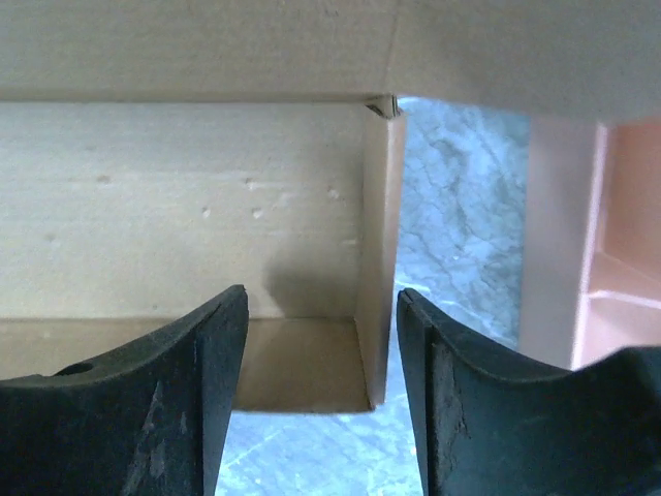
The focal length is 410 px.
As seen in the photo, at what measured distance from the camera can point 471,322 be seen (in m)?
0.20

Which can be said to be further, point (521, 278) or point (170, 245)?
point (521, 278)

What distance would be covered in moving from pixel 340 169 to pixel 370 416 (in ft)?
0.44

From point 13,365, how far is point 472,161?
0.647ft

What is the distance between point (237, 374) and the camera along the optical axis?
130 mm

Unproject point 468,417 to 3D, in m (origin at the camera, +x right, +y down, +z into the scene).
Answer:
(0.022, 0.030, 0.070)

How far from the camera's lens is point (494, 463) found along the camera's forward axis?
6.1 cm

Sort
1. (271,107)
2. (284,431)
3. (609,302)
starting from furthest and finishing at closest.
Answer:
(284,431) > (609,302) > (271,107)

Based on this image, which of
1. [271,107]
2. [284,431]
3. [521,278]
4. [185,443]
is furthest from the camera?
[284,431]

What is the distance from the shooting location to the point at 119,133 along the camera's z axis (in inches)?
5.68

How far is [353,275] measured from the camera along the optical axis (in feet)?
0.55

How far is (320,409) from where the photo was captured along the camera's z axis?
0.450 feet

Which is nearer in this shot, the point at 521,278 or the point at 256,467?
the point at 521,278

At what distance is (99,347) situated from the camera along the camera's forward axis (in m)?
0.16

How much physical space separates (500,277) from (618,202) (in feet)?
0.18

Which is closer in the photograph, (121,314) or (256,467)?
(121,314)

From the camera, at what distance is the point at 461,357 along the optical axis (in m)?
0.08

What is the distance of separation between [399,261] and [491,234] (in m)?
0.04

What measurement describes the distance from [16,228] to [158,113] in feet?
0.24

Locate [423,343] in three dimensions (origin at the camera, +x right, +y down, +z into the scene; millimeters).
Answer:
(21, 24, 98)

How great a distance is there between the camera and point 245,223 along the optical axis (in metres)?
0.16

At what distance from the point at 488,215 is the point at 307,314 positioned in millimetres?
89

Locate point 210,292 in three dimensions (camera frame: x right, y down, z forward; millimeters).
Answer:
(-53, 20, 167)
